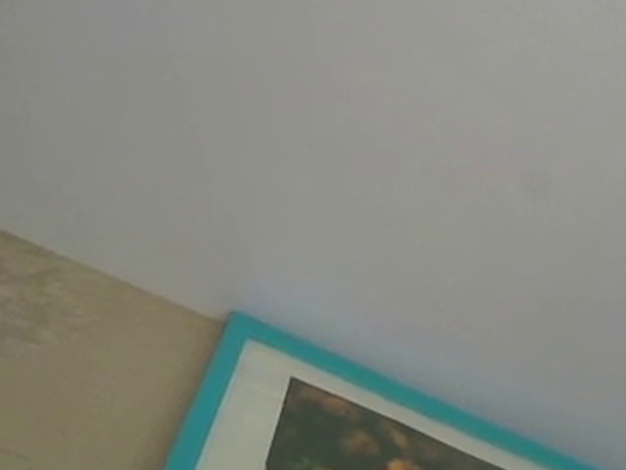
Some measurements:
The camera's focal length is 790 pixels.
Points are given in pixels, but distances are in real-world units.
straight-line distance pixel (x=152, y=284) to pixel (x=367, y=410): 21.6 centimetres
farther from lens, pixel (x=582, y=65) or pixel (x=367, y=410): Pixel (x=367, y=410)
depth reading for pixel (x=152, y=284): 69.5 centimetres
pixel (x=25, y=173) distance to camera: 65.8 centimetres
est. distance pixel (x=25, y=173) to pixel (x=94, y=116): 8.5 centimetres
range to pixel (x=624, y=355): 67.3 centimetres
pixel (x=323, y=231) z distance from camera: 65.2 centimetres
